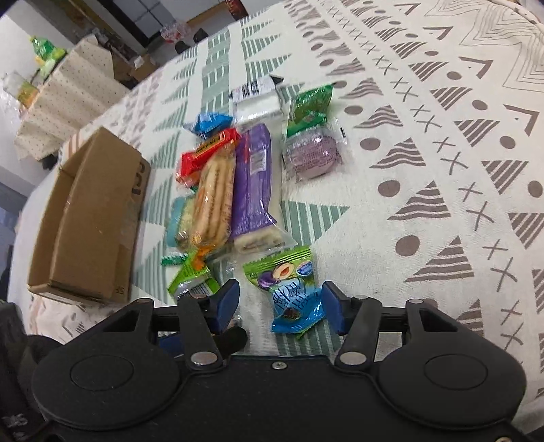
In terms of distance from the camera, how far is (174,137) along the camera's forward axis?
1.064 feet

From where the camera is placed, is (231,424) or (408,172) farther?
(408,172)

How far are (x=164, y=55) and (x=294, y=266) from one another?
8.294ft

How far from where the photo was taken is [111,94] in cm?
73.3

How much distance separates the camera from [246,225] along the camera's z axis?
0.182m

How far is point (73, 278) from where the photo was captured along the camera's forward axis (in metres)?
0.178

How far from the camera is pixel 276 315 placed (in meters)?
0.161

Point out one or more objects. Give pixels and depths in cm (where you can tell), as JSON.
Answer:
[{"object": "blue sweet packet", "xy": [296, 306], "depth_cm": 15.4}, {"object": "dotted cloth", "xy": [68, 98]}]

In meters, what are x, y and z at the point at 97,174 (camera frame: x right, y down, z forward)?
(-0.203, -0.054, 0.227)

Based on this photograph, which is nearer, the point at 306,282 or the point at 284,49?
the point at 306,282

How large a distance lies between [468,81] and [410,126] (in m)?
0.098

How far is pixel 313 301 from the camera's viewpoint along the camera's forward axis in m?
0.156

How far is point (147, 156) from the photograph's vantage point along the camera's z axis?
0.341 m

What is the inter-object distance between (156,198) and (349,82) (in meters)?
0.261

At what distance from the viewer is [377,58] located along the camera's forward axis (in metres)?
0.229

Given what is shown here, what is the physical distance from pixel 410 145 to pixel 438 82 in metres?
0.093

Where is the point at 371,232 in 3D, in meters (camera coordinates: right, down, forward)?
(0.064, 0.006, 0.168)
